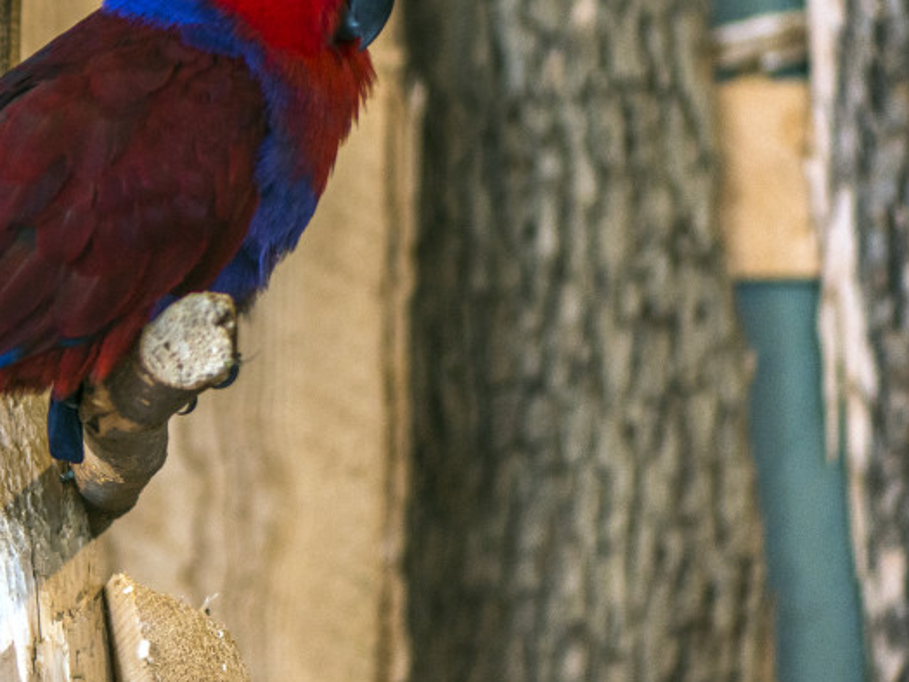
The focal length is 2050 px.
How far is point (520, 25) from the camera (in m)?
1.073
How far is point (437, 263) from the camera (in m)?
1.070
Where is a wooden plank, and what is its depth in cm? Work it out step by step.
Pixel: (766, 179)
Edge pixels: (757, 77), (774, 277)
Size in pixels = sqrt((774 - 757)^2 + (277 - 77)^2) = 201 px
Real size: about 11.0 cm
Depth = focal length * real size / size in pixels = 2050 * 11.0 / 201 = 112.2 cm
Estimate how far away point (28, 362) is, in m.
0.693
